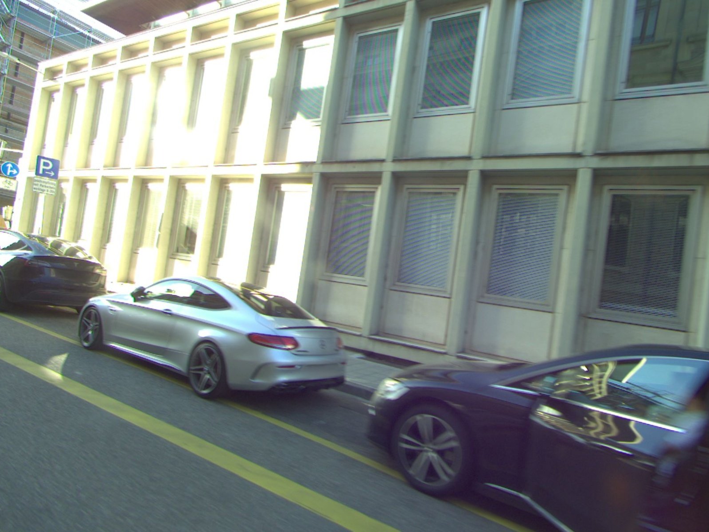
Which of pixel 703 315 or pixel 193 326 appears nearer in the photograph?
pixel 193 326

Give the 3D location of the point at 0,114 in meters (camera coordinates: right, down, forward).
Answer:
(-26.40, -10.87, 34.00)

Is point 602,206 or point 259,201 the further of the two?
point 259,201

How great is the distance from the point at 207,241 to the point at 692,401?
38.8ft

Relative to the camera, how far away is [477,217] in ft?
27.8

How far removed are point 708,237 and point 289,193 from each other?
28.8ft

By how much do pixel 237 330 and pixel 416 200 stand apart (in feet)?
18.2

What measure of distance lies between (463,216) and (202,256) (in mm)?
7583

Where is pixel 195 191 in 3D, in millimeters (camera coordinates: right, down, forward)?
(-4793, -2144, 13458)

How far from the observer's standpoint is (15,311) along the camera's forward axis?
971 cm

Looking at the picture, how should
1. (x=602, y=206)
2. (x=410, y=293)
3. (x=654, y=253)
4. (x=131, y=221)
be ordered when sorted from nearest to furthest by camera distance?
(x=602, y=206) → (x=410, y=293) → (x=654, y=253) → (x=131, y=221)

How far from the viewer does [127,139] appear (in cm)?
1583

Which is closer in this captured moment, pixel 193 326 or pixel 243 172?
pixel 193 326

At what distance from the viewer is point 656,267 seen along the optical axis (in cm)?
1145

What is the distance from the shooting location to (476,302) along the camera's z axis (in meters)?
8.48

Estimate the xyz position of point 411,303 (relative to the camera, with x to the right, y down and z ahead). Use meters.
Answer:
(1.22, 0.76, 9.20)

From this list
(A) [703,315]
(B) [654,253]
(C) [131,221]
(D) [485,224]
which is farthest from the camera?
(C) [131,221]

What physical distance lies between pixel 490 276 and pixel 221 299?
5124 mm

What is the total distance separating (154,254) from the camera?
13627mm

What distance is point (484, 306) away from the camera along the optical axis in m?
8.39

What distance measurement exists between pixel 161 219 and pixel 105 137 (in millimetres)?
4799

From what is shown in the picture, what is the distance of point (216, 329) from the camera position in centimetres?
526

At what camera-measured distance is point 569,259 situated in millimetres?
7661
